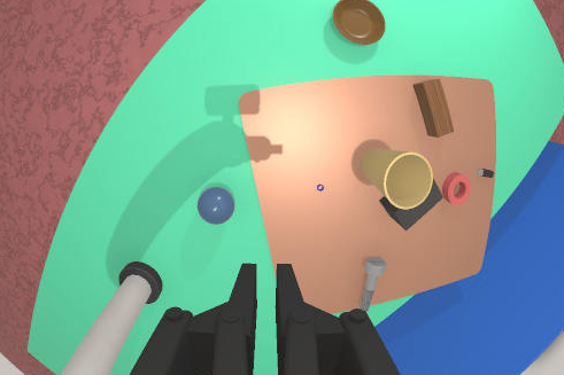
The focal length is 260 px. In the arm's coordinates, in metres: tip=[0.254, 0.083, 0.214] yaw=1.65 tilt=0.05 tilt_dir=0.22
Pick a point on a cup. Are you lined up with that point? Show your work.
Cup: pixel (401, 177)
Where the gripper would land: (266, 159)
Offset right in the image ≈ 0.199 m
Offset up in the image ≈ -0.009 m
Image right, in the arm's axes = (cos(yaw), sin(yaw)) = (cos(1.65), sin(1.65)) = (-0.079, 0.997)
Image up, in the arm's axes = (-sin(yaw), cos(yaw)) = (-0.997, -0.079)
Move = offset right × image right + offset up × image up = 0.199 × (-0.079, 0.997) + (-0.009) × (-0.997, -0.079) = (-0.007, 0.199) m
New position = tip + move = (0.254, 0.083) + (-0.007, 0.199) = (0.247, 0.282) m
Length of the move = √((-0.007)² + 0.199²) = 0.199 m
Lined up (within 0.02 m)? 0.199 ≥ 0.02, so no
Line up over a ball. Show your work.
Ball: pixel (216, 205)
Where the gripper would land: (266, 159)
Offset right in the image ≈ -0.069 m
Offset up in the image ≈ -0.056 m
Image right, in the arm's axes = (cos(yaw), sin(yaw)) = (cos(1.65), sin(1.65)) = (-0.079, 0.997)
Image up, in the arm's axes = (-sin(yaw), cos(yaw)) = (-0.997, -0.079)
Move = offset right × image right + offset up × image up = -0.069 × (-0.079, 0.997) + (-0.056) × (-0.997, -0.079) = (0.061, -0.064) m
New position = tip + move = (0.254, 0.083) + (0.061, -0.064) = (0.315, 0.019) m
Length of the move = √(0.061² + (-0.064)²) = 0.088 m
Already lined up (within 0.02 m)? 0.088 ≥ 0.02, so no
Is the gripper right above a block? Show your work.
Block: pixel (414, 213)
Where the gripper would land: (266, 159)
Offset right in the image ≈ 0.224 m
Offset up in the image ≈ -0.061 m
Image right, in the arm's axes = (cos(yaw), sin(yaw)) = (cos(1.65), sin(1.65)) = (-0.079, 0.997)
Image up, in the arm's axes = (-sin(yaw), cos(yaw)) = (-0.997, -0.079)
Move = offset right × image right + offset up × image up = 0.224 × (-0.079, 0.997) + (-0.061) × (-0.997, -0.079) = (0.043, 0.228) m
New position = tip + move = (0.254, 0.083) + (0.043, 0.228) = (0.297, 0.311) m
Length of the move = √(0.043² + 0.228²) = 0.232 m
Lined up (within 0.02 m)? 0.232 ≥ 0.02, so no
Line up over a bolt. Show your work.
Bolt: pixel (373, 271)
Where the gripper would land: (266, 159)
Offset right in the image ≈ 0.187 m
Offset up in the image ≈ -0.177 m
Image right, in the arm's axes = (cos(yaw), sin(yaw)) = (cos(1.65), sin(1.65)) = (-0.079, 0.997)
Image up, in the arm's axes = (-sin(yaw), cos(yaw)) = (-0.997, -0.079)
Move = offset right × image right + offset up × image up = 0.187 × (-0.079, 0.997) + (-0.177) × (-0.997, -0.079) = (0.162, 0.200) m
New position = tip + move = (0.254, 0.083) + (0.162, 0.200) = (0.416, 0.283) m
Length of the move = √(0.162² + 0.200²) = 0.257 m
Already lined up (within 0.02 m)? 0.257 ≥ 0.02, so no
